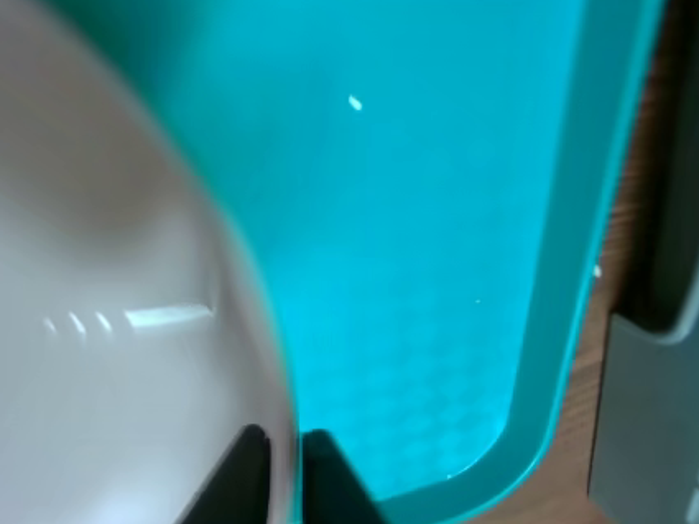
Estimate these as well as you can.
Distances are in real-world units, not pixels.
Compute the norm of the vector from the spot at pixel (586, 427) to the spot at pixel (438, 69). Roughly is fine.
22 cm
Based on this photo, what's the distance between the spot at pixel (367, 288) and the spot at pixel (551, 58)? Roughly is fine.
10 cm
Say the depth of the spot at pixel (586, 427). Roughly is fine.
30 cm
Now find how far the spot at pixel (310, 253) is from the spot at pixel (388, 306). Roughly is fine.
4 cm
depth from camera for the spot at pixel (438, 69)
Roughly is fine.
17 cm
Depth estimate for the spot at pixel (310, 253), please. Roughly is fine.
18 cm
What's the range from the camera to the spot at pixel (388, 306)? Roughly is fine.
20 cm
